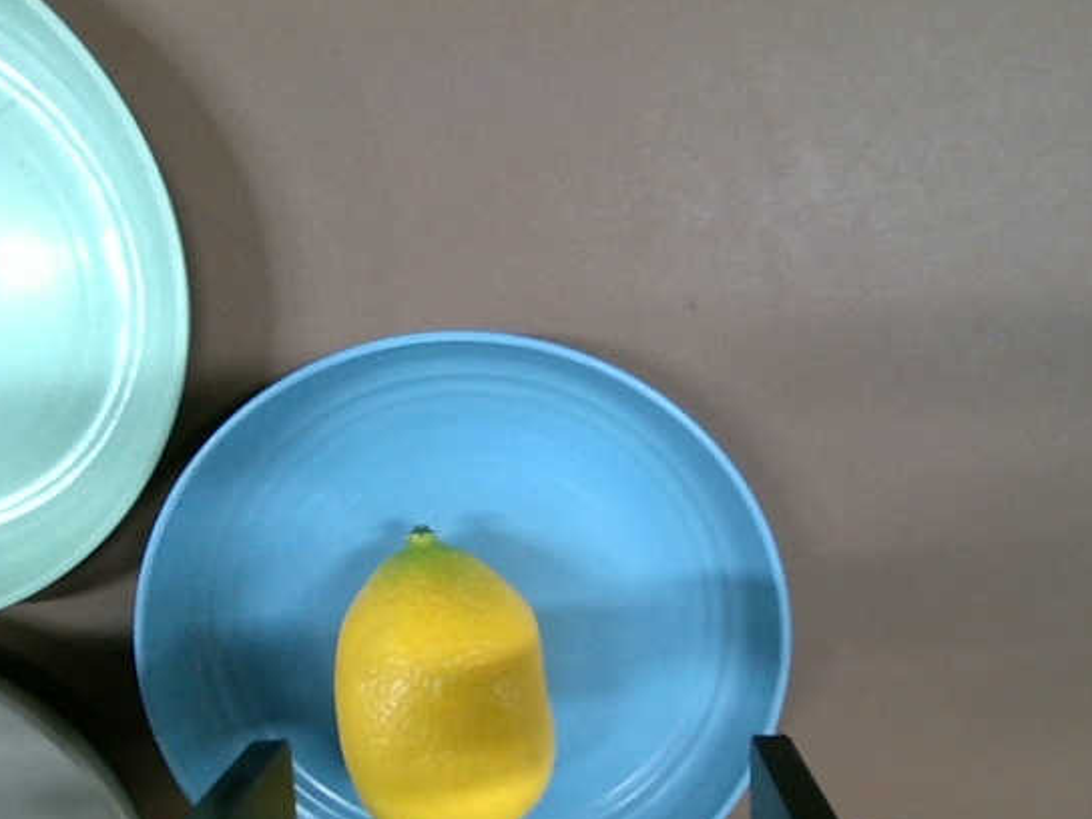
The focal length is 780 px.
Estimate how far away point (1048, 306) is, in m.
0.245
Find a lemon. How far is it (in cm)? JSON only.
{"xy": [444, 695], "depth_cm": 19.6}
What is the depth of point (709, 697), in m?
0.249
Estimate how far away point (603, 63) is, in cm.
22.5
